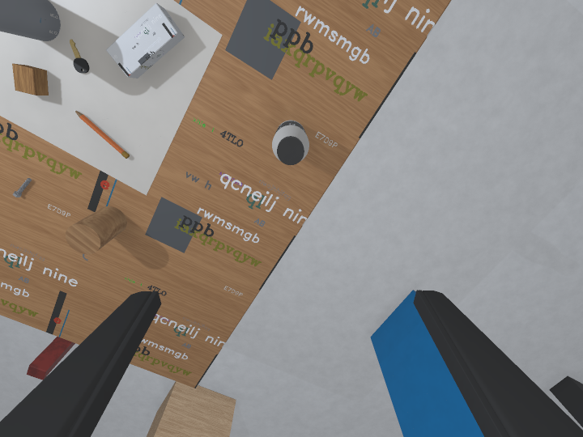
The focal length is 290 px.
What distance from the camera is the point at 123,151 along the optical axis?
1.475ft

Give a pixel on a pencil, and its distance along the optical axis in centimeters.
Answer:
[103,134], 43.8 centimeters

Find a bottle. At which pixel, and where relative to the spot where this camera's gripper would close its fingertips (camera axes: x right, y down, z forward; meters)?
(290, 144), offset (0.000, -0.102, 0.230)

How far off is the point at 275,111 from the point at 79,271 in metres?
0.468

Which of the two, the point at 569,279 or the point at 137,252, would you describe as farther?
the point at 569,279

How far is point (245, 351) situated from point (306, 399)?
1.842ft

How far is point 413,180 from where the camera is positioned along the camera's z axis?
1321mm

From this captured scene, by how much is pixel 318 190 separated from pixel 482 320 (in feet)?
5.508

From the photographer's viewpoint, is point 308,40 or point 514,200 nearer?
point 308,40

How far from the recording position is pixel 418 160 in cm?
128.6

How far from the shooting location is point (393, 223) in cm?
140.4

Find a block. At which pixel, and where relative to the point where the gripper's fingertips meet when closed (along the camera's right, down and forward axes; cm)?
(30, 79), offset (-35.5, -21.1, 31.1)

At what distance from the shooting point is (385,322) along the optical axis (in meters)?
1.618

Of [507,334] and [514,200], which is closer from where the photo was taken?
[514,200]

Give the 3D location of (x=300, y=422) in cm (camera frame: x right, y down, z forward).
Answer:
(6.4, 139.5, 197.6)

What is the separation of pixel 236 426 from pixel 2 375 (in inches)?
59.34

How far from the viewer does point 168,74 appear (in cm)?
41.4

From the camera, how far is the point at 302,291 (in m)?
1.558

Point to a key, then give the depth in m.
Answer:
(78,61), 0.404 m

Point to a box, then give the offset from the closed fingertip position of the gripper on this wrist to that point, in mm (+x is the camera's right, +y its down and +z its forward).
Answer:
(145, 42), offset (-188, -250, 291)

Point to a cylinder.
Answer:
(95, 230)

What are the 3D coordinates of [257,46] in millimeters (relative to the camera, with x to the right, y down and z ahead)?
(-48, -239, 401)

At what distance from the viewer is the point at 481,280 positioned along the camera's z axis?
5.027ft
